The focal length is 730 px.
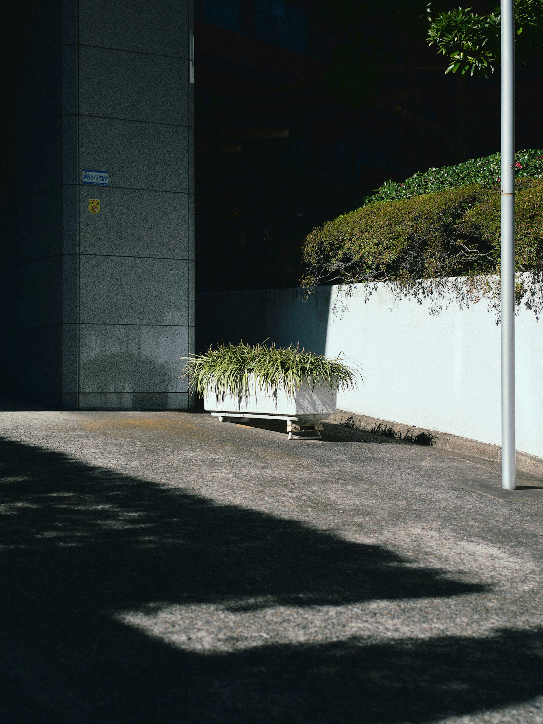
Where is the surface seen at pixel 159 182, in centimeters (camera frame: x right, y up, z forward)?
(-171, 273, 1115)

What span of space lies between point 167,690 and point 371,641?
1011 mm

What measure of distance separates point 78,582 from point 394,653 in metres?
1.68

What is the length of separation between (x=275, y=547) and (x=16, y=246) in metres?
9.63

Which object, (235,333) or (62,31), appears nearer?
(62,31)

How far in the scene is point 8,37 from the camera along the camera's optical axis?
12.5m

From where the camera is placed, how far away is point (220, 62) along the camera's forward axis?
24.3 m

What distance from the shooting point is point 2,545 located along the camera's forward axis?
14.3 feet

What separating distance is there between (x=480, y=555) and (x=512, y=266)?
311 centimetres

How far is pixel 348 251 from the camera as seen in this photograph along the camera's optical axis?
1101cm

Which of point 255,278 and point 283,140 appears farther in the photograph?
point 283,140

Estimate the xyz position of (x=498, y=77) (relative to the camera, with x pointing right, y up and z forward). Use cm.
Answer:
(869, 1089, 2806)

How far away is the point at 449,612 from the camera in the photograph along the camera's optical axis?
3.78 m

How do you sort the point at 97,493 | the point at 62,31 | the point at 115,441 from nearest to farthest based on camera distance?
the point at 97,493 < the point at 115,441 < the point at 62,31

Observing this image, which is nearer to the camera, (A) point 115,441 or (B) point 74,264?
(A) point 115,441

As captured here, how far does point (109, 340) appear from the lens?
1087 centimetres

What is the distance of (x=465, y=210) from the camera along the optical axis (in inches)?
366

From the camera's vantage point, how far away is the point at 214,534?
487 cm

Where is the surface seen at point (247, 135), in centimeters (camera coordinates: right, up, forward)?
(-55, 514, 1669)

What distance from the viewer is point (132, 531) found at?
4797 mm

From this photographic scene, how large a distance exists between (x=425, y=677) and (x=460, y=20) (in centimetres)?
936

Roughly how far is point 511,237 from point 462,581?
12.5 ft

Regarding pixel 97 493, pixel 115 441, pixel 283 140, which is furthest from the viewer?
pixel 283 140
